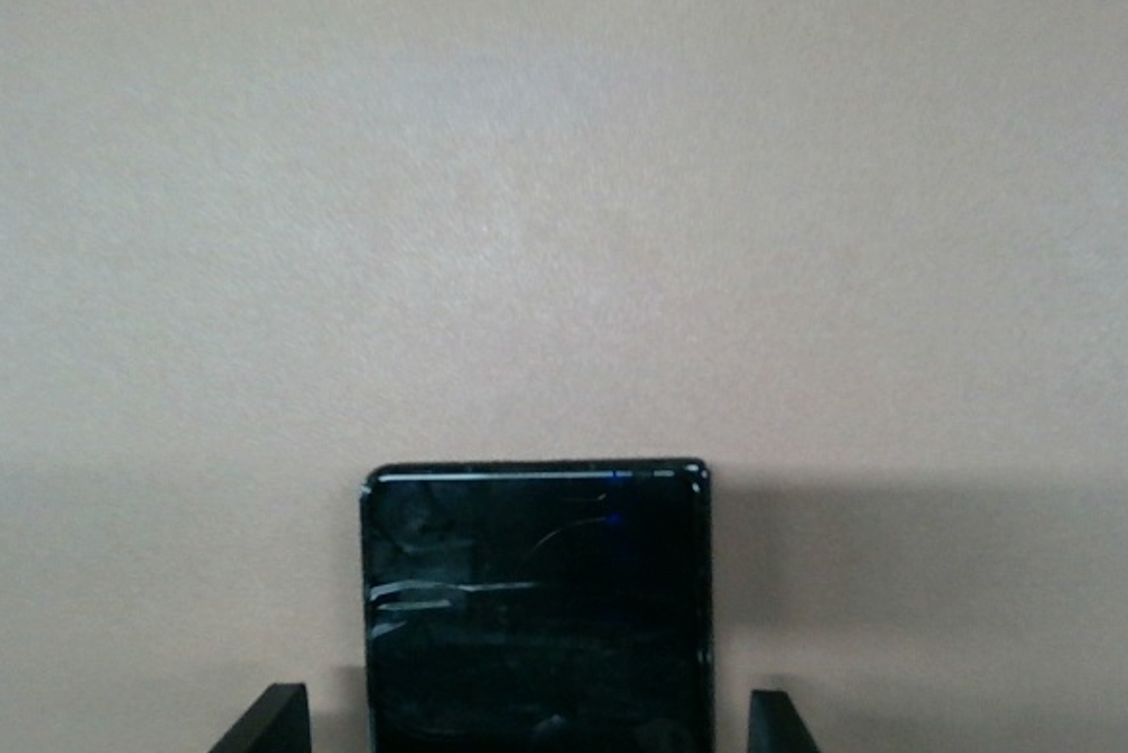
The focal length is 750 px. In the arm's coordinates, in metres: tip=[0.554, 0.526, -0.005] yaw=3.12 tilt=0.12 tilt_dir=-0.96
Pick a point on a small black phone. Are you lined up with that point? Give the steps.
Small black phone: at (538, 633)
Where the gripper would land: (536, 707)
Gap right in the picture ≈ 0.004 m
Gap up in the picture ≈ 0.022 m
Picture right, in the arm's axes = (cos(yaw), sin(yaw)) = (cos(3.12), sin(3.12)) = (-1.000, 0.022)
Picture up, in the arm's axes = (-sin(yaw), cos(yaw)) = (-0.022, -1.000)
Move = gap right · picture right + gap up · picture up = 0.004 · (-1.000, 0.022) + 0.022 · (-0.022, -1.000) = (-0.004, -0.022) m
New position = tip + move = (0.554, 0.526) + (-0.004, -0.022) = (0.550, 0.504) m
Length of the move = √((-0.004)² + (-0.022)²) = 0.022 m
Lined up (within 0.02 m)? 0.022 ≥ 0.02, so no
